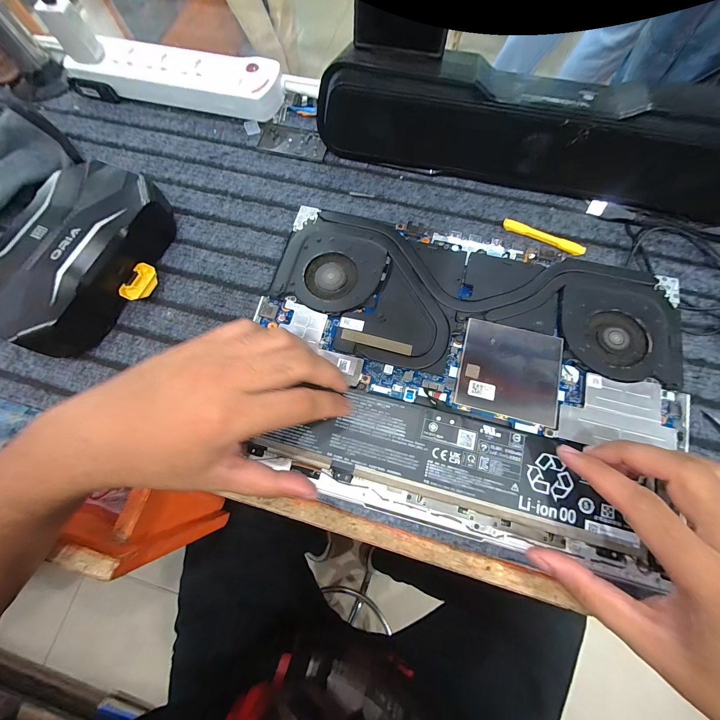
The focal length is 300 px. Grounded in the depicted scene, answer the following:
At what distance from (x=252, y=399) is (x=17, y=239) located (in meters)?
0.292

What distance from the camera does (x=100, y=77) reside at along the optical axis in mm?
368

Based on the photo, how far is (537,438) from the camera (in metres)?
0.234

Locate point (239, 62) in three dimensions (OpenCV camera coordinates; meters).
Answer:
(-0.140, -0.344, 0.352)

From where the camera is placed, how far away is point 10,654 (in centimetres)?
83.4

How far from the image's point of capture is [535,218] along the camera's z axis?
31.5cm

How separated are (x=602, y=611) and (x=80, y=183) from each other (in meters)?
0.519

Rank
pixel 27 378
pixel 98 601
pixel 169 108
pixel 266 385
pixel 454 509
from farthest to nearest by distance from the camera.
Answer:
1. pixel 98 601
2. pixel 169 108
3. pixel 27 378
4. pixel 454 509
5. pixel 266 385

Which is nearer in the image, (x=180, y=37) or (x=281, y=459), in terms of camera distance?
(x=281, y=459)

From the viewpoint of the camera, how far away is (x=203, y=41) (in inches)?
50.19

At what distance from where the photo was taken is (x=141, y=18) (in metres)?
1.072

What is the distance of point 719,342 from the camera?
10.64 inches

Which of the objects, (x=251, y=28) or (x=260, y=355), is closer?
(x=260, y=355)

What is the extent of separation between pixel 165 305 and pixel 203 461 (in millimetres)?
204

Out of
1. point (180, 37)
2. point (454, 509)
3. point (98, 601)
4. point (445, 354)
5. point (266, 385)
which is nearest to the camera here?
point (266, 385)

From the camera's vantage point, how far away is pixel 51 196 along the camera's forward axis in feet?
0.930

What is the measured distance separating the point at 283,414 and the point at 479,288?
20.2cm

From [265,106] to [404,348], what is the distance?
13.11 inches

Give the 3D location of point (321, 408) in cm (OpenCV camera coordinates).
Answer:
(-2.3, 2.9, 18.4)

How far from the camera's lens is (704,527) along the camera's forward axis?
156 millimetres

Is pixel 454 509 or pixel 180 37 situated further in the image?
pixel 180 37

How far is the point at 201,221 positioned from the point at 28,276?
0.495 ft

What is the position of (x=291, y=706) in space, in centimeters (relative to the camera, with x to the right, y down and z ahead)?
(-5.3, 26.6, 23.4)
